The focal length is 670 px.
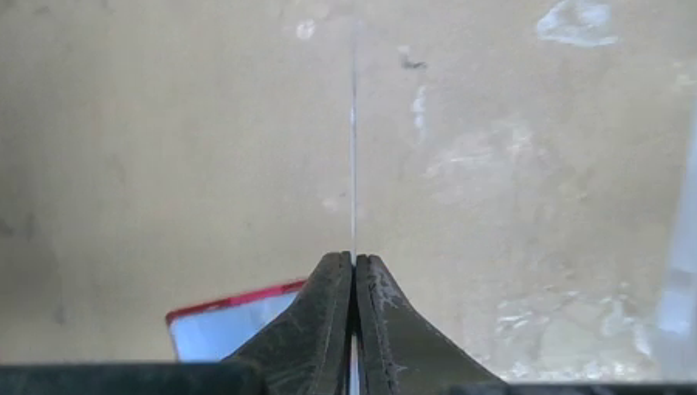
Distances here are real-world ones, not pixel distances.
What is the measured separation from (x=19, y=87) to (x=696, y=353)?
47.0 centimetres

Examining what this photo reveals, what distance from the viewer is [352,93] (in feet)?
1.093

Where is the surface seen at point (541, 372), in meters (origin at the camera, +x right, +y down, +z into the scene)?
(0.086, 0.077, 0.301)

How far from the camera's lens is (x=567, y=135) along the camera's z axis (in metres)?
0.278

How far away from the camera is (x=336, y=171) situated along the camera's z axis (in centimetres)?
34.6

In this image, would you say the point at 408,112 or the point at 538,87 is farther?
the point at 408,112

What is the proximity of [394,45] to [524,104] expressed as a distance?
0.230 feet

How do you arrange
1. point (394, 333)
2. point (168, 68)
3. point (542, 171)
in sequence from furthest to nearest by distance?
point (168, 68) > point (542, 171) > point (394, 333)

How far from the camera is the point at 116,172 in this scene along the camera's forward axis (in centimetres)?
44.4

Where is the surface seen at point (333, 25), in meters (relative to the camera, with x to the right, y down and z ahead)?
(-0.007, -0.087, 0.334)

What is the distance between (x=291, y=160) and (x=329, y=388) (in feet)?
0.948

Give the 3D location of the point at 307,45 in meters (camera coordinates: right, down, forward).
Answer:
(-0.021, -0.079, 0.345)

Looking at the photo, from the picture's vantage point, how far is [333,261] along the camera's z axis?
13.7 centimetres

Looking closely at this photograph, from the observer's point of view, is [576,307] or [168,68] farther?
[168,68]

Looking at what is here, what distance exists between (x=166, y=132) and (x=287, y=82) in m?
0.099

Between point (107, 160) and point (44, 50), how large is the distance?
0.324 ft

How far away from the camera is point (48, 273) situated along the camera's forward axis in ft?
1.654

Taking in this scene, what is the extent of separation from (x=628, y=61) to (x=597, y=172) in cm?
4.6

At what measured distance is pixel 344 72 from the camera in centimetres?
33.5

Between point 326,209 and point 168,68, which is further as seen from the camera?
point 168,68

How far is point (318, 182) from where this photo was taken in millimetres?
353

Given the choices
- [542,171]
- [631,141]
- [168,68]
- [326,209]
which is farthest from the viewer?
[168,68]

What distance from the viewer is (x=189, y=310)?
421 mm
